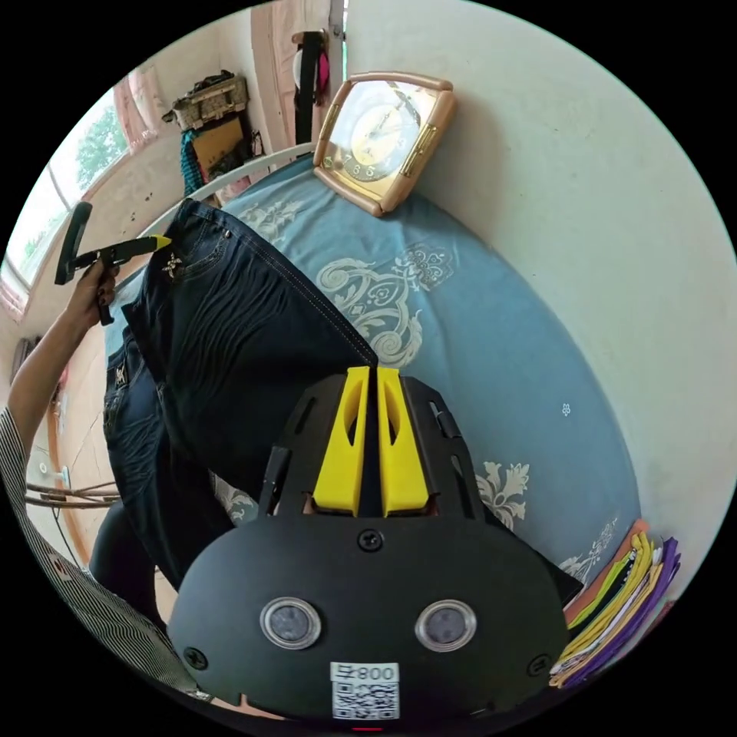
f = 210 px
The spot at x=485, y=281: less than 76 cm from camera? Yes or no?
yes
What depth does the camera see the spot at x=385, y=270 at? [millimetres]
It's roughly 344 mm from the lens.
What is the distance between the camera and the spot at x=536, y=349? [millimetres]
The depth is 306 mm.
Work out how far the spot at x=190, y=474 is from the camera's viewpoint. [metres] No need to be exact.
Maybe 0.22 m.
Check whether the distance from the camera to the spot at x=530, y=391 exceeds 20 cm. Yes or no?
yes
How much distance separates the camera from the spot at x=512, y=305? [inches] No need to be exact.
The depth is 13 in.
